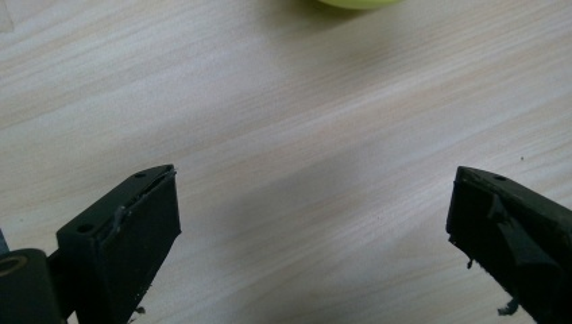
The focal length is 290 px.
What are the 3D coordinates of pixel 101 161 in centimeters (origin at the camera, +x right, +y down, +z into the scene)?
(-8.2, 0.0, 12.9)

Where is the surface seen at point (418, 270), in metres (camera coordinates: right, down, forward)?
(0.063, 0.051, 0.137)

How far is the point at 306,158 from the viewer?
135 mm

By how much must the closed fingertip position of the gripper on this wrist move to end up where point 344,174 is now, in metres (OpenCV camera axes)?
(0.018, -0.002, 0.023)

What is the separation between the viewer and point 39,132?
0.128 meters

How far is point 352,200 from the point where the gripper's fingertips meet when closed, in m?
0.033

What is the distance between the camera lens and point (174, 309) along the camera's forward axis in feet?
0.424

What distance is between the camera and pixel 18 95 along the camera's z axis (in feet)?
0.419

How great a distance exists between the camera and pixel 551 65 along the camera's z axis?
0.477 ft

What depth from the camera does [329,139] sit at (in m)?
0.136

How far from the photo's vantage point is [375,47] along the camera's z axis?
0.139 metres

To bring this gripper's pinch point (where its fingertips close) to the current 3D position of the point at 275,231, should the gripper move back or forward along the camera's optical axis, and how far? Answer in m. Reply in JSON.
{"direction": "forward", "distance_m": 0.020}

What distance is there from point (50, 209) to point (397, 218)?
156mm

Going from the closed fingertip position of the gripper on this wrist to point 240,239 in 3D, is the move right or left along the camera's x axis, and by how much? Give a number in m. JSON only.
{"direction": "left", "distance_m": 0.030}

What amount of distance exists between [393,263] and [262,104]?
0.096 meters

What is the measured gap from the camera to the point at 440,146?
14.0cm

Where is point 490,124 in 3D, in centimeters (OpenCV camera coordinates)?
(10.0, -1.8, 14.2)

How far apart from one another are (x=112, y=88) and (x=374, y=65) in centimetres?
12.1

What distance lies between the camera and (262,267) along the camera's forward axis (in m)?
0.132

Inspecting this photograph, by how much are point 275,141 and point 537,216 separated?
0.312 ft

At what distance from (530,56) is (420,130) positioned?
69 millimetres

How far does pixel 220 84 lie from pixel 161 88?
27 millimetres
